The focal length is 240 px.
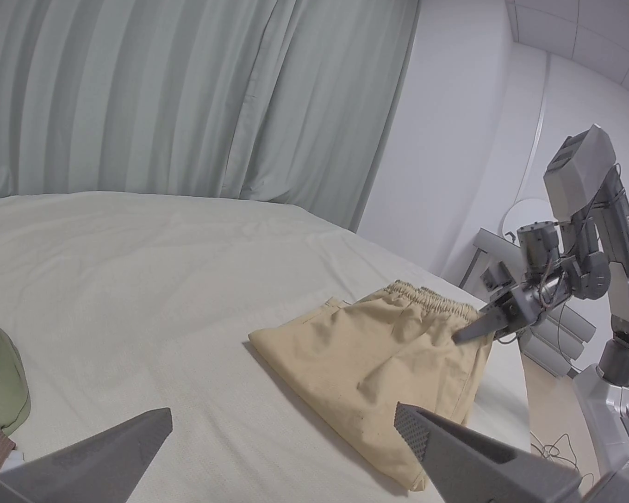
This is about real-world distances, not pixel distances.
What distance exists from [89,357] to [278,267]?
42.5 centimetres

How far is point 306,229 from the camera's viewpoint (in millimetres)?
1049

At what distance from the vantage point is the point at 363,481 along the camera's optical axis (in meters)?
0.164

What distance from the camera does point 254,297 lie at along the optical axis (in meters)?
0.402

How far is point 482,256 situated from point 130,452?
104.91 inches

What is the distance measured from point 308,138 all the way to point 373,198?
36.73 inches

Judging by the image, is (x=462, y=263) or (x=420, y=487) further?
(x=462, y=263)

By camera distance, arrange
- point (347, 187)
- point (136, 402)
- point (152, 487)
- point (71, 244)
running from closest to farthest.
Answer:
1. point (152, 487)
2. point (136, 402)
3. point (71, 244)
4. point (347, 187)

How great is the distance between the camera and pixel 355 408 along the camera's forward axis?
0.688ft

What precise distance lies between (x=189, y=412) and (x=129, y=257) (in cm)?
34.5

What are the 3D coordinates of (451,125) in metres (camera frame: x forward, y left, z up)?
(1.918, -1.209, 1.125)

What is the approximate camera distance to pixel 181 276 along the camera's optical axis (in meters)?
0.385

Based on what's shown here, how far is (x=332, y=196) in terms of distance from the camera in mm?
1925

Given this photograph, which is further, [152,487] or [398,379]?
[398,379]

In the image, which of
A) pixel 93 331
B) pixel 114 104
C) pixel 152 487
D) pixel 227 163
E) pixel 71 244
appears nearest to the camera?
pixel 152 487

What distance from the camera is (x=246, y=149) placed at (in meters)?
1.242

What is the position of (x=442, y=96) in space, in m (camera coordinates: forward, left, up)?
(1.880, -1.153, 1.385)

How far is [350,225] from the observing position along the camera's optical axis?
2269 millimetres

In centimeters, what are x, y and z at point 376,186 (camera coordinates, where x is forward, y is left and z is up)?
(218.9, -56.2, 59.6)

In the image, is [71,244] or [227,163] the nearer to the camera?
[71,244]

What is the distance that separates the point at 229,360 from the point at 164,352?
3.09 inches

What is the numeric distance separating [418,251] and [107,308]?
2.343m

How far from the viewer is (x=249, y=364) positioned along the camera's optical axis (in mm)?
260
